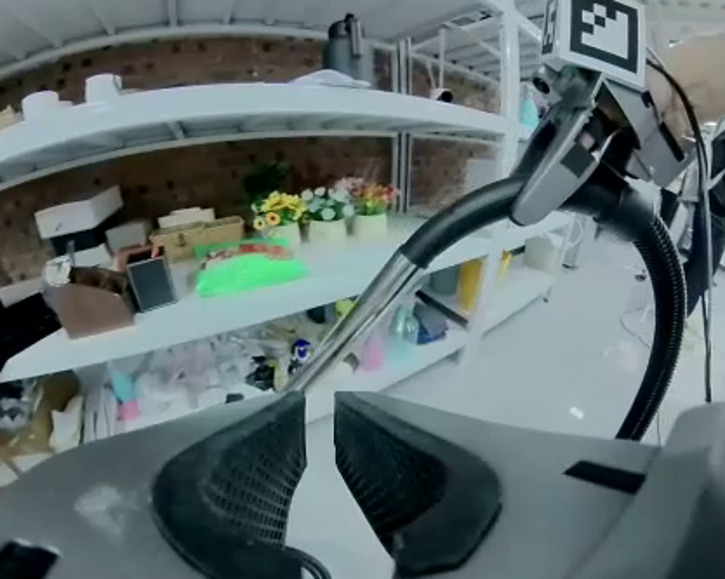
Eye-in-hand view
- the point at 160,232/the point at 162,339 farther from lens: the point at 160,232
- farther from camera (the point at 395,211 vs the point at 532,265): the point at 532,265
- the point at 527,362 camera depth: 122.2 cm
